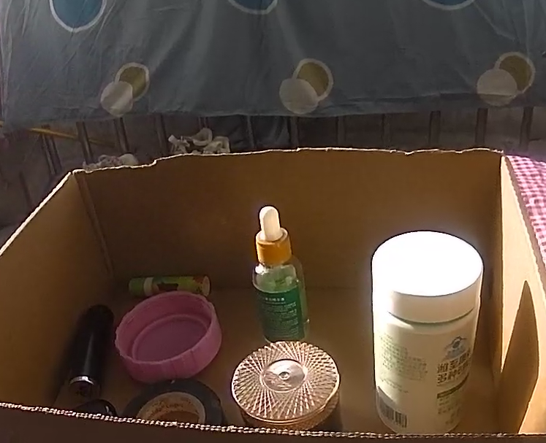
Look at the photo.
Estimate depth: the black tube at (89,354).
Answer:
13.1in.
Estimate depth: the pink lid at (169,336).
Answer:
13.8in.
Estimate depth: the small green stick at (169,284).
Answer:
15.2in.
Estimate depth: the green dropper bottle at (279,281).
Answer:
12.3in.
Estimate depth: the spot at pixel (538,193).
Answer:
17.6in.
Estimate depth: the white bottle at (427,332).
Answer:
8.6in.
